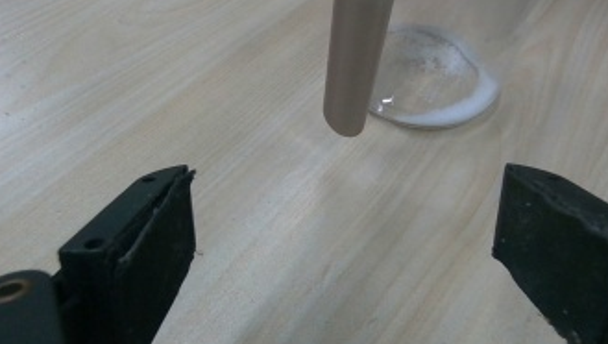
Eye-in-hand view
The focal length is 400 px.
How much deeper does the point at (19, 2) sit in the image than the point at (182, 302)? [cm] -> About 10.0 centimetres.
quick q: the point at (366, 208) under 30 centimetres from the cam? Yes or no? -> yes
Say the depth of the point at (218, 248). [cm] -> Approximately 15.3 centimetres.
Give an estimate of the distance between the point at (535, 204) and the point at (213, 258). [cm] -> Looks like 11.0 centimetres.
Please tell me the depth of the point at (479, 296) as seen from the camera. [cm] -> Maybe 14.2 centimetres.
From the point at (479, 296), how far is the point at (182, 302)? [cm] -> It's about 10.4 centimetres.
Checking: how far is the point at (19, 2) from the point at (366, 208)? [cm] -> 24.3 centimetres
